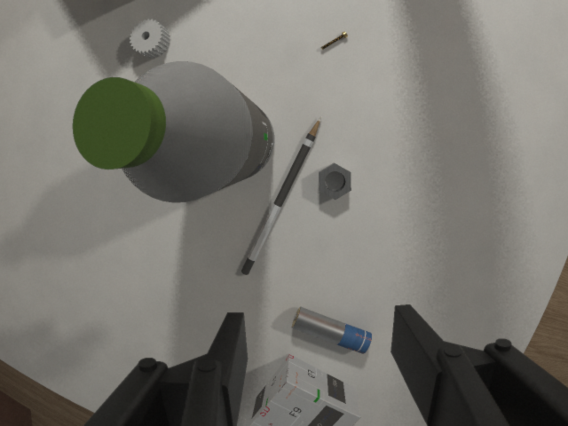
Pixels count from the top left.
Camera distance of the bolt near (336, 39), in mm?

Approx. 287 millimetres.

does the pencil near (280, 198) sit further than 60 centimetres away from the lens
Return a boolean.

False

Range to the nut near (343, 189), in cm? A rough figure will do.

Approx. 30 centimetres.

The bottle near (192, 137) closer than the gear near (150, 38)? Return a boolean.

True

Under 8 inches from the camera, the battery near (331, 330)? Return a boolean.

False

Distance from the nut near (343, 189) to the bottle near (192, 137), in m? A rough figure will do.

Approx. 0.18 metres.

